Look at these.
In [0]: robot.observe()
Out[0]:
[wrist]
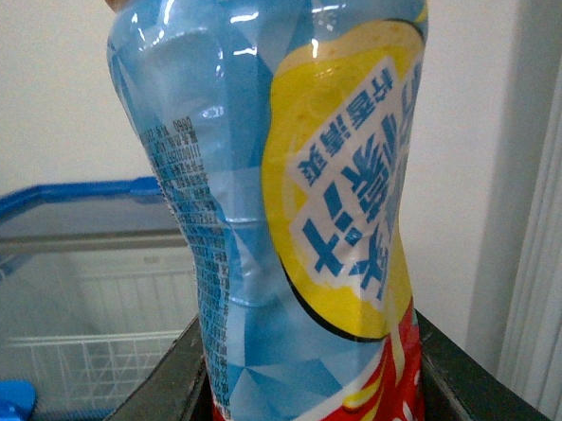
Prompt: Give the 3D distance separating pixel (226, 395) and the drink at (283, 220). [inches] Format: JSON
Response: {"answer_in": 1.3}

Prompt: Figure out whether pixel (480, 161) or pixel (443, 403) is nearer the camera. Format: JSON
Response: {"answer": "pixel (443, 403)"}

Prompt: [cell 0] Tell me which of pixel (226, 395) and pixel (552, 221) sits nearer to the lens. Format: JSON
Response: {"answer": "pixel (226, 395)"}

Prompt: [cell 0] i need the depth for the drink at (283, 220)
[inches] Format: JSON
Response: {"answer_in": 2.4}

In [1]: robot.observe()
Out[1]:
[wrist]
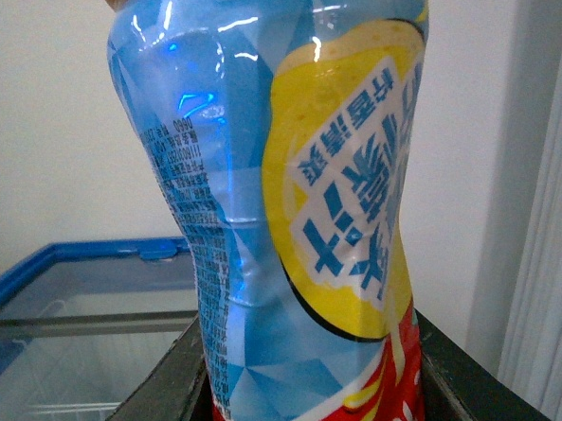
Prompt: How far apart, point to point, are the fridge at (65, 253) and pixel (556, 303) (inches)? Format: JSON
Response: {"answer_in": 39.1}

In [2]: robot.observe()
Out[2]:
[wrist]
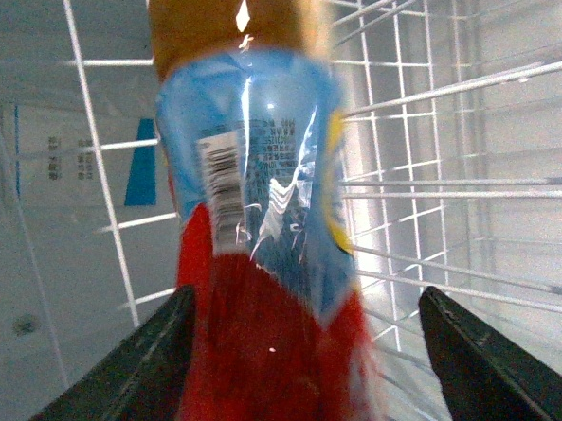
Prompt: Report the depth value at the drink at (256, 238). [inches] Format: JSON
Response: {"answer_in": 3.9}

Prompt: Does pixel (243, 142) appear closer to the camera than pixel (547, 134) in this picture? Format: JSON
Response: {"answer": true}

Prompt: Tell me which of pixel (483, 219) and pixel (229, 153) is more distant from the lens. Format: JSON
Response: {"answer": "pixel (483, 219)"}

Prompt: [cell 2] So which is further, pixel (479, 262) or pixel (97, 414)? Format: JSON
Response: {"answer": "pixel (479, 262)"}

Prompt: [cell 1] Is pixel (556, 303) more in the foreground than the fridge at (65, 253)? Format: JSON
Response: {"answer": true}

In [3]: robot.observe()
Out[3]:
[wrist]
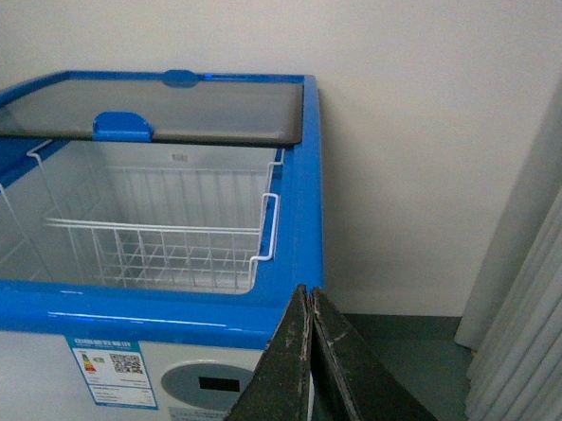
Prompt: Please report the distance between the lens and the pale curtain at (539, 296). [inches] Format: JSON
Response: {"answer_in": 28.5}

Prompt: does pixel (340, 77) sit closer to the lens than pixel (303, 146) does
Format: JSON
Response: {"answer": false}

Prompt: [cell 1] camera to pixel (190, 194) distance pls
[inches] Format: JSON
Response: {"answer_in": 2.5}

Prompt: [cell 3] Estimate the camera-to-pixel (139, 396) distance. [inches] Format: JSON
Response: {"answer_in": 14.0}

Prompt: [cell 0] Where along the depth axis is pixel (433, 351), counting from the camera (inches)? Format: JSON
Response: {"answer_in": 2.9}

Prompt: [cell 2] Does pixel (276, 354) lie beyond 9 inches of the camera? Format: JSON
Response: {"answer": false}

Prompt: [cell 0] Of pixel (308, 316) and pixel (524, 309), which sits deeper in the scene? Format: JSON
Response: {"answer": "pixel (524, 309)"}

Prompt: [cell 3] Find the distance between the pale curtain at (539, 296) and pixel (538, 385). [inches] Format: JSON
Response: {"answer_in": 6.7}

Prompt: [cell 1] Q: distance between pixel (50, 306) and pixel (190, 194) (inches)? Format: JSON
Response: {"answer_in": 29.6}

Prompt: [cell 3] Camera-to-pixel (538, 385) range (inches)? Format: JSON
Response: {"answer_in": 28.4}

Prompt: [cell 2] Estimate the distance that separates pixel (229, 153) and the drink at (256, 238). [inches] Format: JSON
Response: {"answer_in": 0.9}

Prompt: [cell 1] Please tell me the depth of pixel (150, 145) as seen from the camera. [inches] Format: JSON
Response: {"answer_in": 2.6}

